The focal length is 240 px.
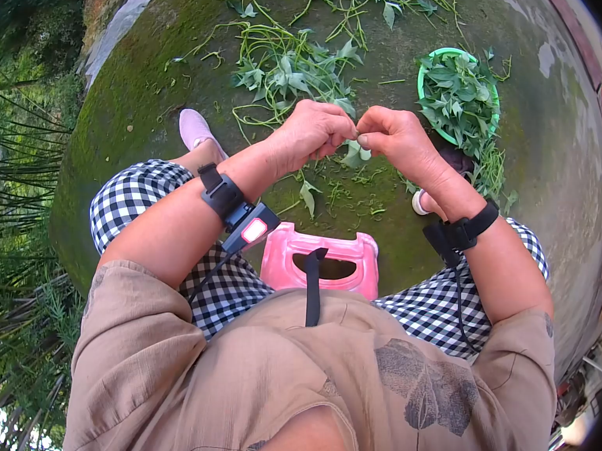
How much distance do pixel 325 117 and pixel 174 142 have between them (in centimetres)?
64.3

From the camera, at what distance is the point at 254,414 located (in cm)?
13.7

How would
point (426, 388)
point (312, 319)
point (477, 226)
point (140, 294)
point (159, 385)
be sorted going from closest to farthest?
point (159, 385) < point (426, 388) < point (140, 294) < point (477, 226) < point (312, 319)

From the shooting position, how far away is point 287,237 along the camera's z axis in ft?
2.231

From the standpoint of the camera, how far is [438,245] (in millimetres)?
297

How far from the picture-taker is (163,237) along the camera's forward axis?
0.211 metres

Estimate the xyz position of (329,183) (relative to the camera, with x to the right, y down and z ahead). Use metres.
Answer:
(0.085, -0.123, 0.700)

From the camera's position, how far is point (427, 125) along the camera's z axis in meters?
0.606

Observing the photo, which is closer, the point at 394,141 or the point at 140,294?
the point at 140,294

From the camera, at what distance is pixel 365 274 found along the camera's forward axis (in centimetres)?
58.0

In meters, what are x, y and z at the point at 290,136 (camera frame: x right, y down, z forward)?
(-0.011, -0.101, 0.261)

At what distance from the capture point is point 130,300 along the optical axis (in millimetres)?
167

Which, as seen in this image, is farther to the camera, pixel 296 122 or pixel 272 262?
pixel 272 262

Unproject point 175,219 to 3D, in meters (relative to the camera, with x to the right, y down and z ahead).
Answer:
(-0.124, -0.006, 0.217)

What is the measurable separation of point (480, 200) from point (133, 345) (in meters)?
0.375

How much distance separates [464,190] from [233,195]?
10.18 inches

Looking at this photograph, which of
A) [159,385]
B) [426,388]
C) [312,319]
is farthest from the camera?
[312,319]

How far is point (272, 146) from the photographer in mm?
260

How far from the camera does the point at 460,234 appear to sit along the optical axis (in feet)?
0.793

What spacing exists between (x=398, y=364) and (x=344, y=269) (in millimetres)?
633

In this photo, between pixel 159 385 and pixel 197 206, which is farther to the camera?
pixel 197 206

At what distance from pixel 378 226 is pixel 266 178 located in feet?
1.790

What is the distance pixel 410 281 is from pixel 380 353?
673 millimetres
